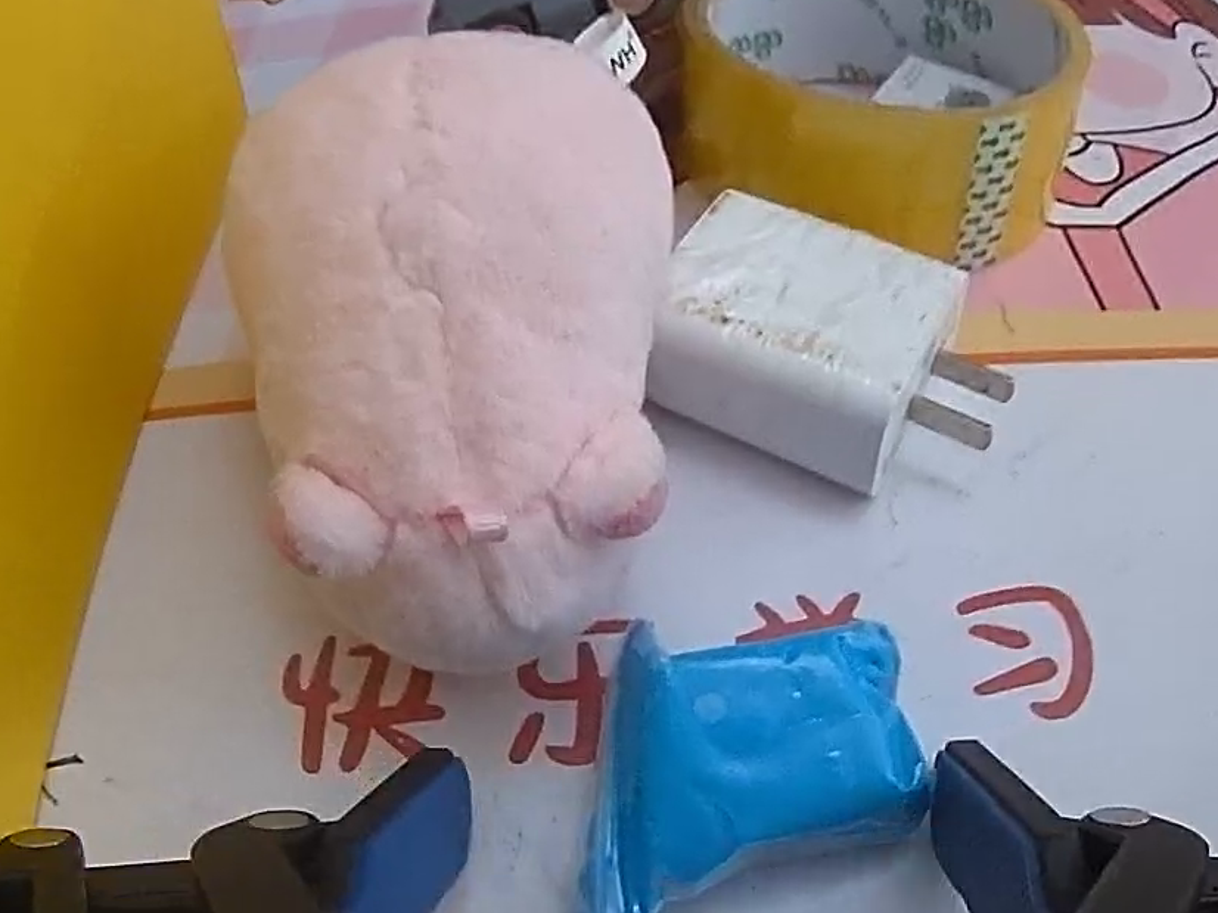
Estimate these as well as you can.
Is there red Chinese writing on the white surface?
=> Yes, there is.
depth of the pink plush pig near (451, 354)
=> 0.135 m
Can you estimate how wide the pink plush pig near (451, 354) actually is?
=> 0.057 m
Which one is more distant from the lens: the white charger plug near (807, 338) or the blue wrapped packet near (755, 766)?
=> the white charger plug
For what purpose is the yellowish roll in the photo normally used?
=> It is adhesive tape, normally used for sealing packages or sticking things together.
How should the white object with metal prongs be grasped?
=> By its plastic body, avoiding the prongs.
